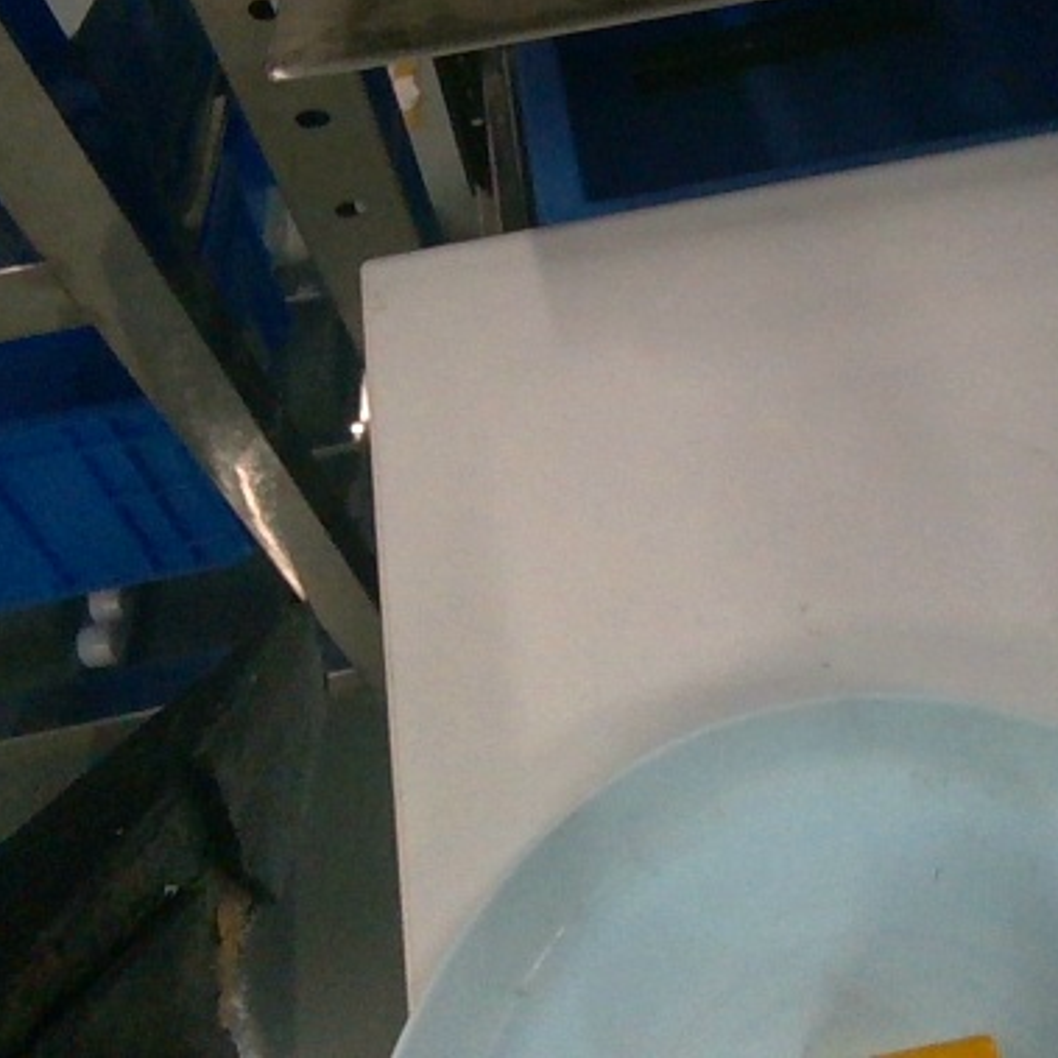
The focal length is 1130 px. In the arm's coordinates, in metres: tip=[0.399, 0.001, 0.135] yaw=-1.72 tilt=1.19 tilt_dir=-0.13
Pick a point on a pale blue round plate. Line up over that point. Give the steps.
Pale blue round plate: pixel (838, 877)
Where the gripper would land: (778, 990)
Gap right in the picture ≈ 0.013 m
Gap up in the picture ≈ 0.019 m
Picture right, in the arm's axes = (cos(yaw), sin(yaw)) = (cos(-1.72), sin(-1.72)) = (-0.149, -0.989)
Picture up, in the arm's axes = (-sin(yaw), cos(yaw)) = (0.989, -0.149)
Move = gap right × picture right + gap up × picture up = 0.013 × (-0.149, -0.989) + 0.019 × (0.989, -0.149) = (0.017, -0.016) m
Target = tip + move = (0.399, 0.001) + (0.017, -0.016) = (0.416, -0.015) m
Distance to move = √(0.017² + (-0.016)²) = 0.023 m
Lined up before moving (within 0.02 m)? 0.023 ≥ 0.02, so no
